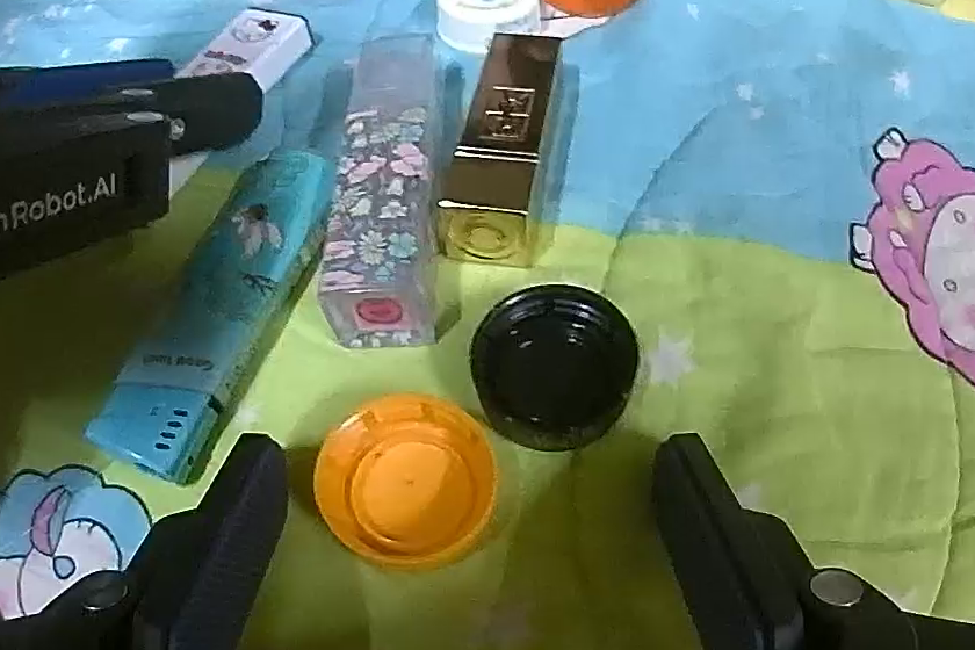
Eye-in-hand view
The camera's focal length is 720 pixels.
Which direction, left or right, must x grow across the image so that the black cap at (556, 353) gets a smaller x than the yellow-orange cap at (407, 472)?
Left
If a scanner bar swept this photo starting at its right side, which would it pass over later, the yellow-orange cap at (407, 472) or the black cap at (556, 353)?
The yellow-orange cap
